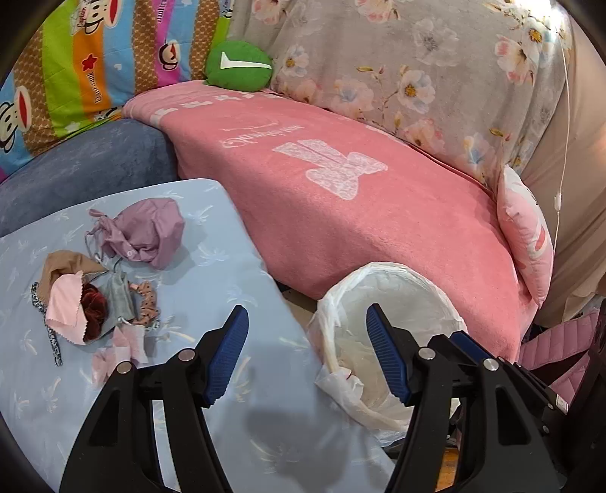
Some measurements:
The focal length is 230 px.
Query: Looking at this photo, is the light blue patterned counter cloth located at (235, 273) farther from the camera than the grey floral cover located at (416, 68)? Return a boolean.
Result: false
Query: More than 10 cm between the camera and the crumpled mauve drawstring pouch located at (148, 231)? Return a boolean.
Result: true
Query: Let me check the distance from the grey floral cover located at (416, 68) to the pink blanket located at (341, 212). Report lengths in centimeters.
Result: 74.0 cm
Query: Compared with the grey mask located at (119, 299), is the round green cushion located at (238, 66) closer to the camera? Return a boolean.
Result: false
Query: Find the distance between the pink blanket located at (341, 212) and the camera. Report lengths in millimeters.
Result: 388 mm
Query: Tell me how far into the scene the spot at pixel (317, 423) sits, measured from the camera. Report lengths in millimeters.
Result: 187 mm
